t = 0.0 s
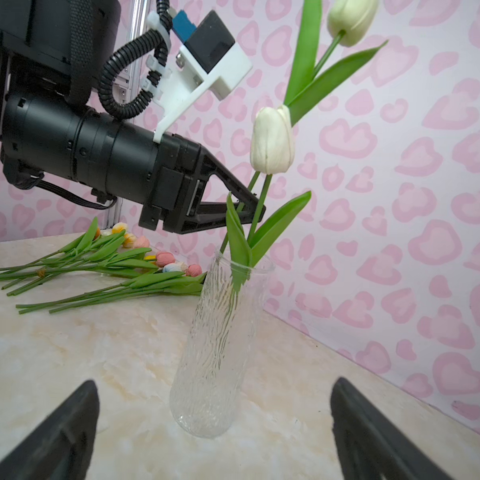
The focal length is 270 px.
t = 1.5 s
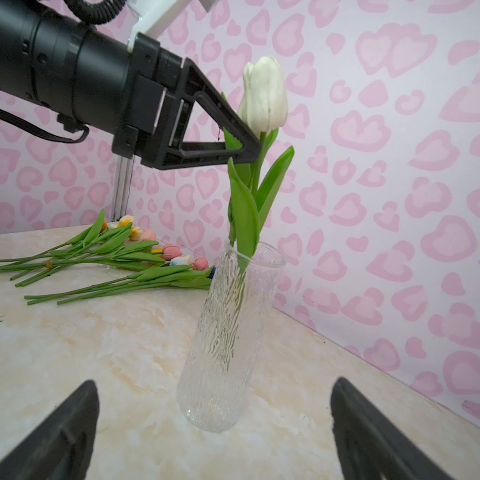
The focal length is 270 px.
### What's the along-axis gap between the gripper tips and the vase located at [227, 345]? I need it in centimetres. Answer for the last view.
14.0 centimeters

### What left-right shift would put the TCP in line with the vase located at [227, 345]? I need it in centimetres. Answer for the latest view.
1.6 centimeters right

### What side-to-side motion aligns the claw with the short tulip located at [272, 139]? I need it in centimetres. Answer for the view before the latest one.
4.6 centimeters right

